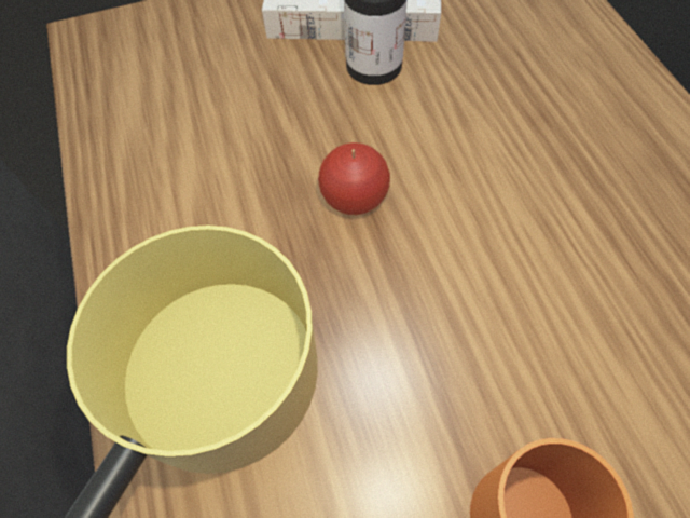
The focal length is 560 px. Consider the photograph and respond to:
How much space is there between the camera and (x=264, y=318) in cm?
48.9

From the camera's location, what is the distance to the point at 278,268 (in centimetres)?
43.6

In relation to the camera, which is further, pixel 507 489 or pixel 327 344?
pixel 327 344

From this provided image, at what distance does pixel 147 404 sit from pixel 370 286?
0.701ft

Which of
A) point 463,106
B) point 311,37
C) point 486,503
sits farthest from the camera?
point 311,37

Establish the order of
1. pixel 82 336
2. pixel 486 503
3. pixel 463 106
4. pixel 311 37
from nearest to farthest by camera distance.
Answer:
pixel 486 503 → pixel 82 336 → pixel 463 106 → pixel 311 37

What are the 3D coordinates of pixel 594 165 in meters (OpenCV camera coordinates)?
(0.253, -0.095, 0.563)

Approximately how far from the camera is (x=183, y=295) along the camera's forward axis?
501 millimetres

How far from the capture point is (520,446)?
1.426ft

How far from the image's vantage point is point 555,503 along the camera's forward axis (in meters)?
0.410

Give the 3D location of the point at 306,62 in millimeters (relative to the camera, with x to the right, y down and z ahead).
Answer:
(-45, -230, 648)

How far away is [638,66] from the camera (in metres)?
0.628

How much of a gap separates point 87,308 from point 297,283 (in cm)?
15.3

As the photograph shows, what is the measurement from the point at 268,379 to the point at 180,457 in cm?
12.0

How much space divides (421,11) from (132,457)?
534 millimetres

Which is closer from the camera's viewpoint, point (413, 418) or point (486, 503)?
point (486, 503)

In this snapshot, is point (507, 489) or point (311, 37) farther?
point (311, 37)

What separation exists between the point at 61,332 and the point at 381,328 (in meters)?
0.631

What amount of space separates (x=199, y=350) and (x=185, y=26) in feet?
1.396

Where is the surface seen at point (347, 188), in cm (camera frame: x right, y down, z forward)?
(0.2, -6.3, 49.5)

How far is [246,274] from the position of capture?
485 millimetres

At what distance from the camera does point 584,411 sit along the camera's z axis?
17.55 inches

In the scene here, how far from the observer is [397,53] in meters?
0.600
